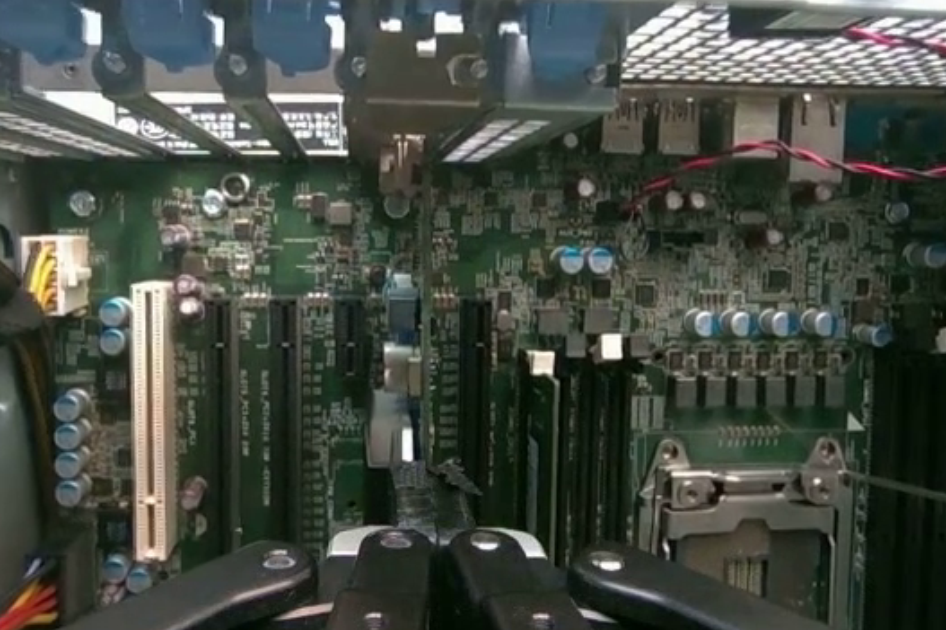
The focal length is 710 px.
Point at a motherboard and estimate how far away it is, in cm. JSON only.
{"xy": [614, 340], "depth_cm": 21.8}
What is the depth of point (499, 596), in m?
0.090
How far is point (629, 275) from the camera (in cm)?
23.5
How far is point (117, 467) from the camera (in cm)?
22.7
